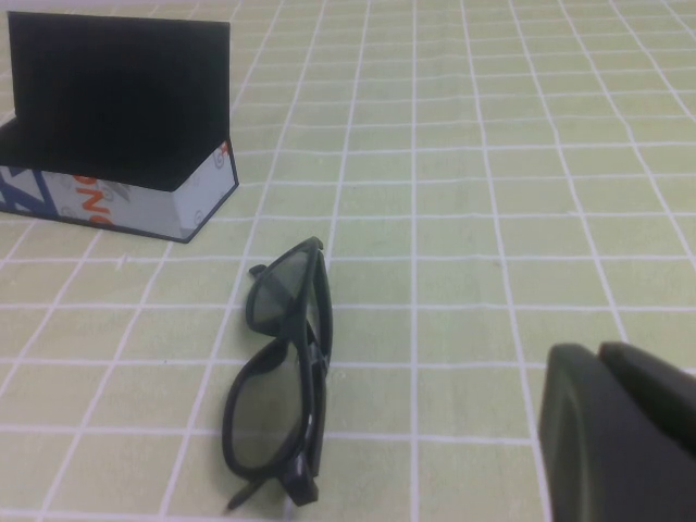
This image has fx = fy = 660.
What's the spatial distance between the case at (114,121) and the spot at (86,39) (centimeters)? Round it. The distance is about 5 cm.
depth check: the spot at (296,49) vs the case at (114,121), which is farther The spot at (296,49) is farther.
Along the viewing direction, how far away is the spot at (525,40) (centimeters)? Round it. 61 cm.
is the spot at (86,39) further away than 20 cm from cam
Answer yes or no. yes
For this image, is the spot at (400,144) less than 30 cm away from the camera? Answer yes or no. no
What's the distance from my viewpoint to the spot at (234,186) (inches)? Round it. Looks like 17 in.
